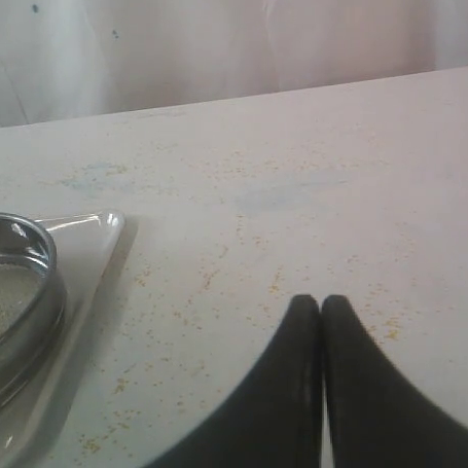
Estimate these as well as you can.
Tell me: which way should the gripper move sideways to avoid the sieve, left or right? right
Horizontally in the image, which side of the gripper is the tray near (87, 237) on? left
